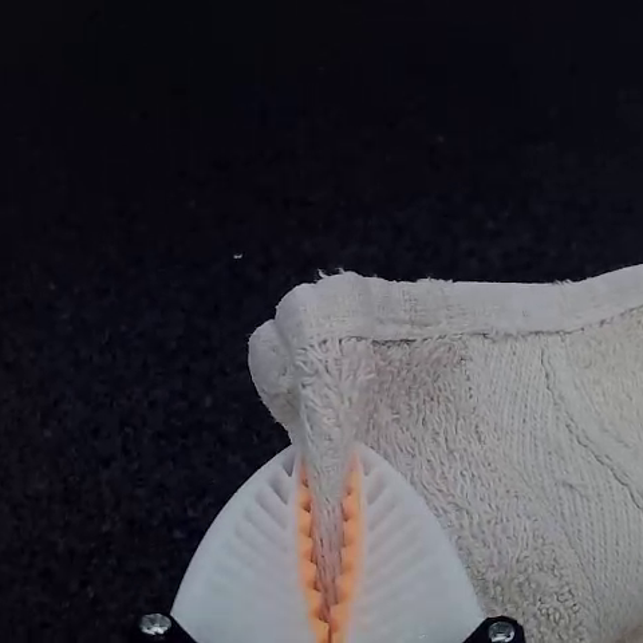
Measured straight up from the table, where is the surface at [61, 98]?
0 mm.
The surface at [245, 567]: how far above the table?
82 mm.
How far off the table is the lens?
181 mm.
